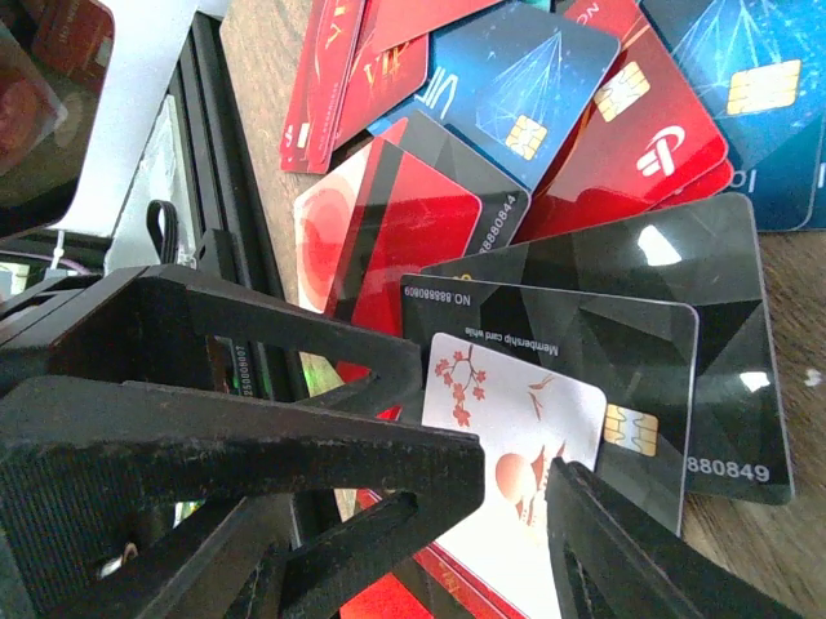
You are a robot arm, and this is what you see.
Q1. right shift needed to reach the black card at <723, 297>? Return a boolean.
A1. True

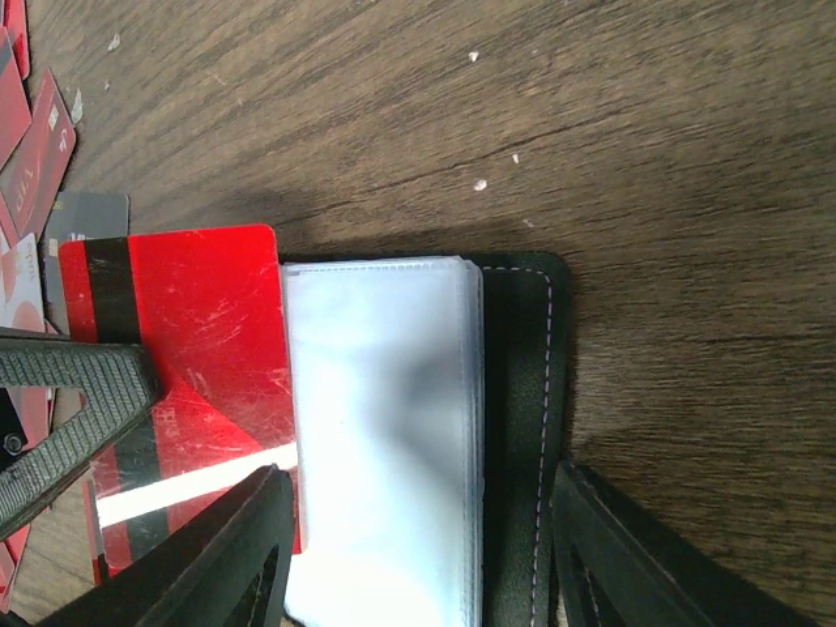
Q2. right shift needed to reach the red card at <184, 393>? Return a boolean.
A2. False

